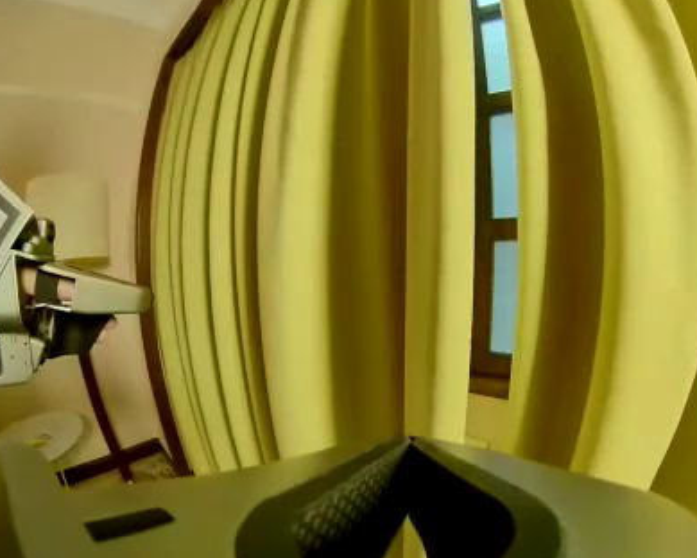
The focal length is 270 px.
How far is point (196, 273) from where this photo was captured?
794 millimetres

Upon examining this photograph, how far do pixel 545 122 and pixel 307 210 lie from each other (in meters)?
0.364

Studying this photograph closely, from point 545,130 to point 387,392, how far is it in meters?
0.469

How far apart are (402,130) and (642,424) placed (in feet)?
1.722

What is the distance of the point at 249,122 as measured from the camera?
60.4cm

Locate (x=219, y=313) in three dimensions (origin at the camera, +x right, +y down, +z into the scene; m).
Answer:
(-0.345, 0.086, 0.710)

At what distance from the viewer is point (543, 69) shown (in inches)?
9.05

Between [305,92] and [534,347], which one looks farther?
[305,92]

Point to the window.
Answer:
(495, 156)

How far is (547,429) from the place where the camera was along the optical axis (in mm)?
250

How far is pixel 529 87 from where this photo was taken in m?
0.233

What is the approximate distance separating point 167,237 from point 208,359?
480 millimetres

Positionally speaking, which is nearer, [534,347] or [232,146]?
[534,347]

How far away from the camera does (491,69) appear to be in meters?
0.422

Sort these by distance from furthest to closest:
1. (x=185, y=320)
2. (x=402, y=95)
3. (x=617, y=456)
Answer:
(x=185, y=320) > (x=402, y=95) > (x=617, y=456)

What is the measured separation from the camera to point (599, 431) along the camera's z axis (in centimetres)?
18.9

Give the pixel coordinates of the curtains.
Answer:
(679, 192)

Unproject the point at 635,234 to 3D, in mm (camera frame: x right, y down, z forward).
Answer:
(272, -50, 169)

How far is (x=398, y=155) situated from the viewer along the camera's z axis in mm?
422
